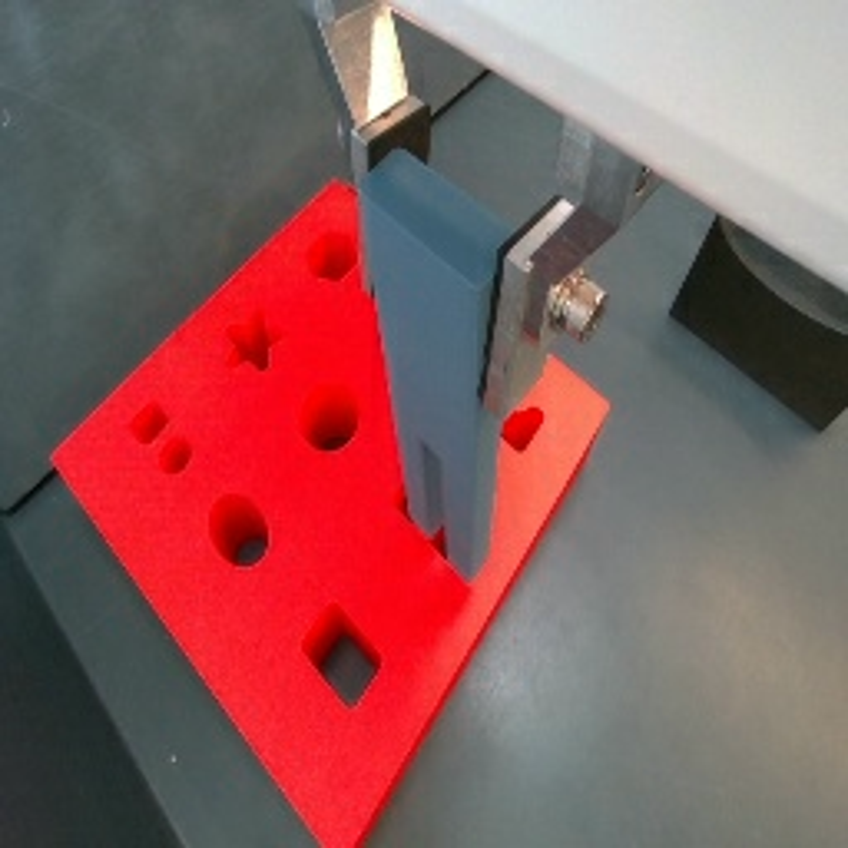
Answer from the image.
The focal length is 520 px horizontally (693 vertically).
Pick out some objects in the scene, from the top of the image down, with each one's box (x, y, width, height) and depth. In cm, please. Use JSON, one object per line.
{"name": "red shape sorter board", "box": [53, 182, 553, 666], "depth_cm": 28.3}
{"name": "black block", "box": [672, 219, 176, 212], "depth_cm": 33.5}

